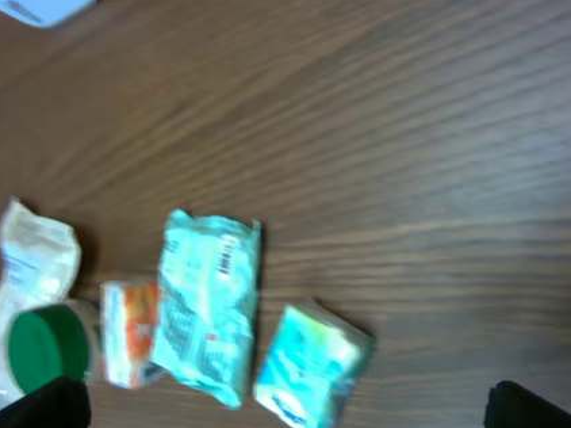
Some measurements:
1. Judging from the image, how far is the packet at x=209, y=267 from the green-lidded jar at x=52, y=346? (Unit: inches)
~4.6 in
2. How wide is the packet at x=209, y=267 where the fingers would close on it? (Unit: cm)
~6.9 cm
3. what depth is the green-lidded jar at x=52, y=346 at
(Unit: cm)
~29.6 cm
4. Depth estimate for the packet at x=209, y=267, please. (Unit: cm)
~30.6 cm
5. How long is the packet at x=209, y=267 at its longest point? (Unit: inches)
~4.7 in
